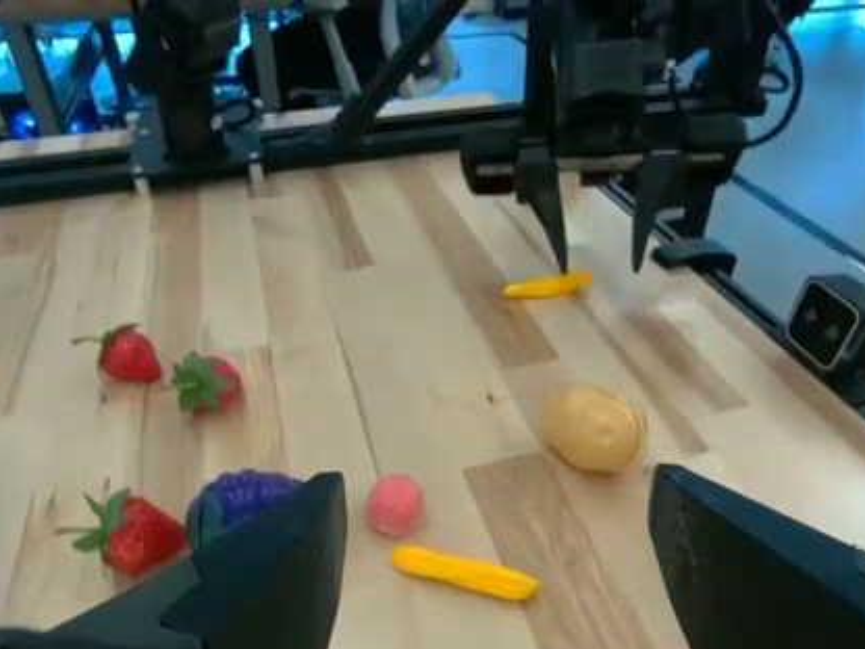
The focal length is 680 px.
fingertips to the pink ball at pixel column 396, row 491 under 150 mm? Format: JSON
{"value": false}
